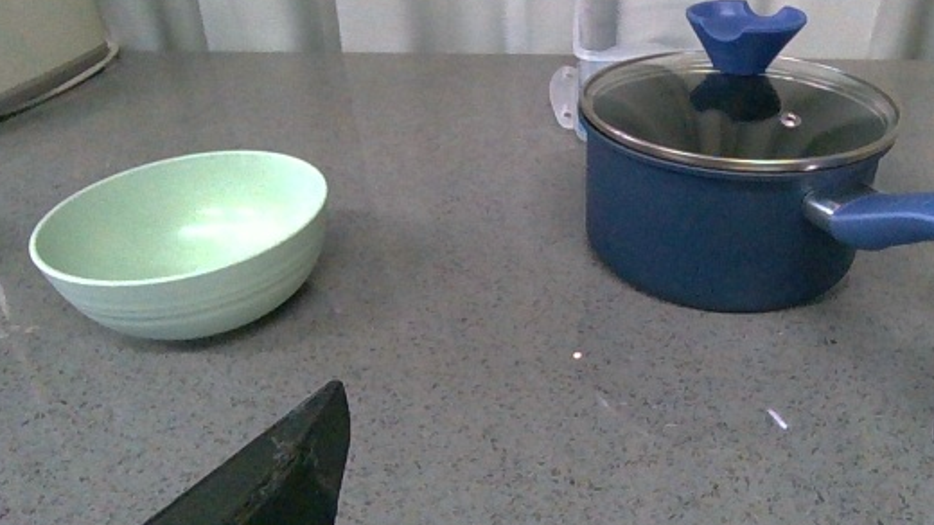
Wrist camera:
The green bowl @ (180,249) appears at a camera distance of 40 centimetres.
The sideways correction needed to align the end effector with the green bowl is 23 centimetres to the left.
